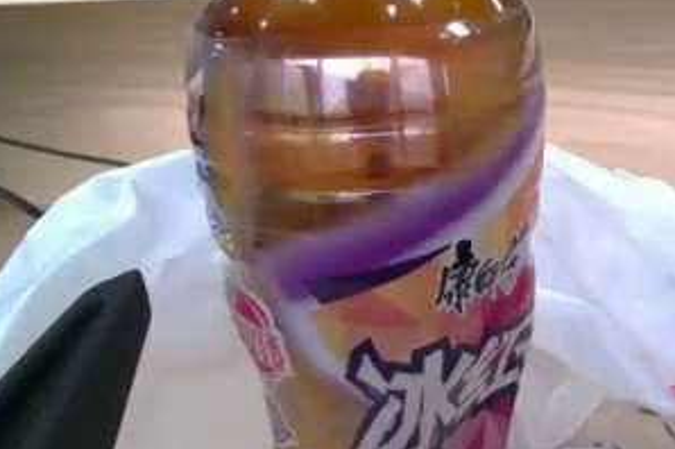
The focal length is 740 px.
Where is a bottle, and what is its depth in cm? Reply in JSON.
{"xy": [368, 94], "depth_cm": 10.8}
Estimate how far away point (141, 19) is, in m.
0.482
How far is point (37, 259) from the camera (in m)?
0.177
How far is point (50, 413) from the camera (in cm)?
9.0
